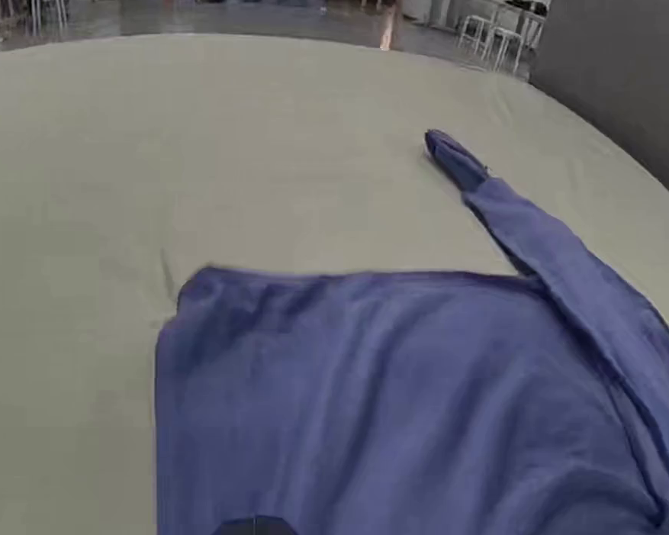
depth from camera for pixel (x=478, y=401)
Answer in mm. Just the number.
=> 308
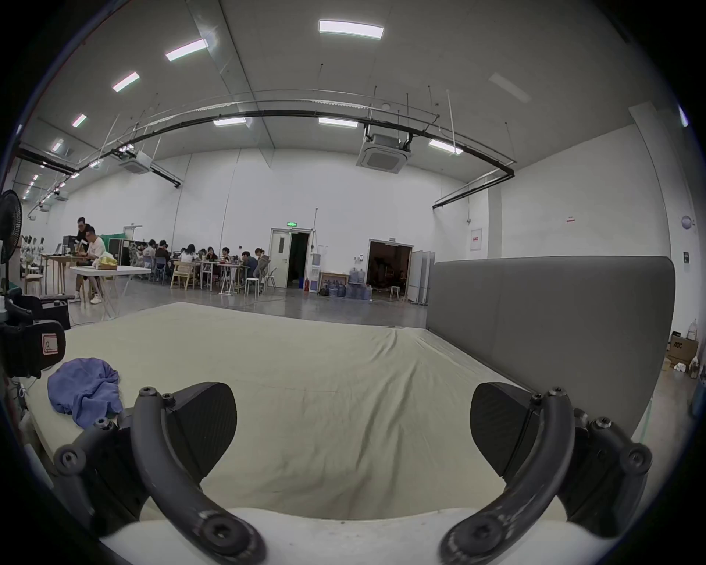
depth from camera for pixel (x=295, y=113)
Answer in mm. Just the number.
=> 3017
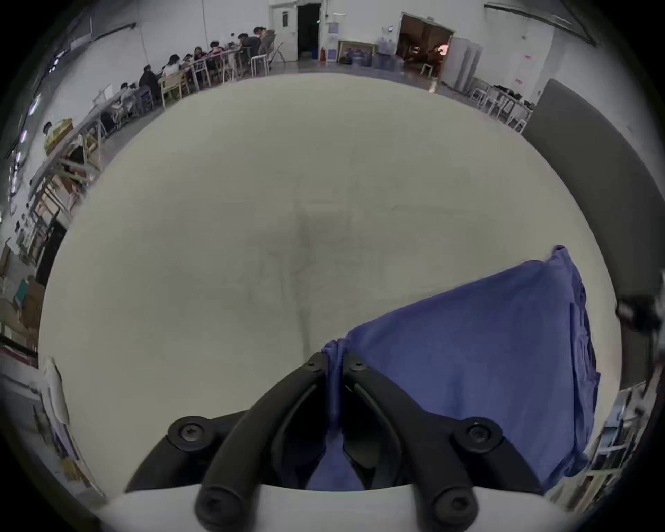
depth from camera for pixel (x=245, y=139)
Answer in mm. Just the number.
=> 385
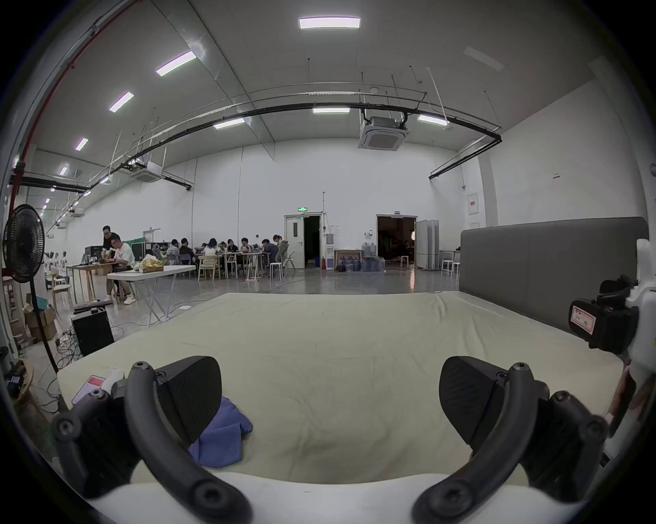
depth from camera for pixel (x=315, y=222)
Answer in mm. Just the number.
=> 7407
